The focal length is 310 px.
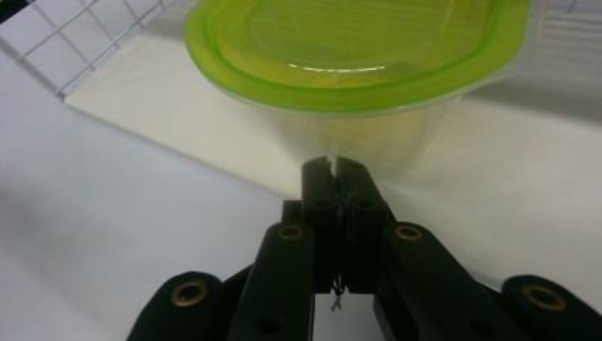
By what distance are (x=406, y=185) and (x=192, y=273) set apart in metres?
0.094

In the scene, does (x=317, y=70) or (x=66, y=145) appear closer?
(x=317, y=70)

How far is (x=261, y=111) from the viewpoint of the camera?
0.543ft

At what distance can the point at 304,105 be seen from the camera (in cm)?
9.8

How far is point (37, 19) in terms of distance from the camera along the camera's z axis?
1.031 feet

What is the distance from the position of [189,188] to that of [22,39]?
0.921ft

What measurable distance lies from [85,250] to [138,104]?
0.289ft

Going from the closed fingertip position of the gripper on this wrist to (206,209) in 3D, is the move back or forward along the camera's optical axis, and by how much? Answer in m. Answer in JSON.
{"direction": "forward", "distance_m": 0.043}

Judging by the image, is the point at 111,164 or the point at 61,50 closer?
the point at 111,164

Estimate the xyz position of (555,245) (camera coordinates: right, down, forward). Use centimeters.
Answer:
(8.8, 2.6, 10.6)

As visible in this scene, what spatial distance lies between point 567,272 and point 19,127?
321mm

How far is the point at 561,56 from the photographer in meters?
0.149

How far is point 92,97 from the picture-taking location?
20.0 cm

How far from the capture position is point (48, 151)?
201mm

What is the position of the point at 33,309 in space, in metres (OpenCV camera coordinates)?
(-0.124, 0.064, 0.142)

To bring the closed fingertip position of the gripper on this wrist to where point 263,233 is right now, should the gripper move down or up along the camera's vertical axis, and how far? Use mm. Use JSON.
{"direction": "down", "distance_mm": 23}

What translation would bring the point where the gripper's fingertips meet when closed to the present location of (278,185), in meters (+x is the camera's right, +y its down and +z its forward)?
(-0.018, 0.000, 0.025)

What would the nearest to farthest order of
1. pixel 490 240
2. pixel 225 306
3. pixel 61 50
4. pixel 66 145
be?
pixel 225 306 → pixel 490 240 → pixel 66 145 → pixel 61 50

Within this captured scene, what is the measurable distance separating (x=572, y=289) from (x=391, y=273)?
0.075 metres

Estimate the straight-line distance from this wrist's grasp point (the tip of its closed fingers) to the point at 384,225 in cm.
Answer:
3.8

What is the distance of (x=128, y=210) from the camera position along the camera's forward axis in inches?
6.42

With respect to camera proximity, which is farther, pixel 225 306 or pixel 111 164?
pixel 111 164

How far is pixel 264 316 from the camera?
0.051 meters

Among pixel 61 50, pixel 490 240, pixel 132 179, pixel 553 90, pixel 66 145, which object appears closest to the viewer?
pixel 490 240

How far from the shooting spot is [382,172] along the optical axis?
127mm

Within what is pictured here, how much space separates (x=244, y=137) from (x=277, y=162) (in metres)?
0.025

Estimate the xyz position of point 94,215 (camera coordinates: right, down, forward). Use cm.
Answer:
(-11.1, 2.4, 16.6)
